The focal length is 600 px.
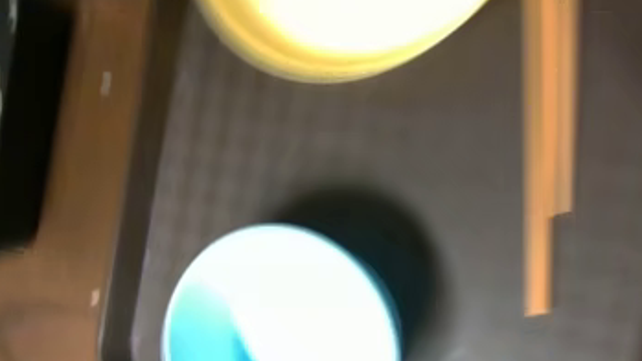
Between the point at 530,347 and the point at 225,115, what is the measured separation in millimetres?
204

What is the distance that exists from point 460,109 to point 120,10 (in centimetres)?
21.8

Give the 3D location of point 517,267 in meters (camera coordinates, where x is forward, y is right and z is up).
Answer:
(0.275, 0.094, -0.042)

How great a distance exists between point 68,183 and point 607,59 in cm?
31.8

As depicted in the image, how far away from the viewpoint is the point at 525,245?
27.4 centimetres

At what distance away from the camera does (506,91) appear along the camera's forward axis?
281 mm

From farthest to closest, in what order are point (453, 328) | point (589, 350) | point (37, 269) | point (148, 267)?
point (37, 269) > point (148, 267) > point (453, 328) > point (589, 350)

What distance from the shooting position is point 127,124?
0.373m

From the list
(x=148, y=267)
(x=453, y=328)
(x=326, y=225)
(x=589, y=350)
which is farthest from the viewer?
(x=148, y=267)

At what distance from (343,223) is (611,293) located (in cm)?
13.5

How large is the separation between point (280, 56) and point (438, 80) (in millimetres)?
85

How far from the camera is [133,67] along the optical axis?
1.221ft

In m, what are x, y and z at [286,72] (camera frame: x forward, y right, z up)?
(0.329, -0.018, 0.057)

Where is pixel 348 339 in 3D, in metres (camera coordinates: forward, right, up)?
(0.307, 0.015, -0.083)

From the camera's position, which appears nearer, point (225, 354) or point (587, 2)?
point (587, 2)

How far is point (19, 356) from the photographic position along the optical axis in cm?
40.3

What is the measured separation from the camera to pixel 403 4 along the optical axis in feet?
0.987

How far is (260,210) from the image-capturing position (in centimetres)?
33.3

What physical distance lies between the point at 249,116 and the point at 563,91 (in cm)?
16.6

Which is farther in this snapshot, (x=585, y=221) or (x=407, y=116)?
(x=407, y=116)

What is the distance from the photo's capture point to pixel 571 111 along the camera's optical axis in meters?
0.268

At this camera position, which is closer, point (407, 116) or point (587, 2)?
point (587, 2)

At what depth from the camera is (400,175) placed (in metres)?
0.301
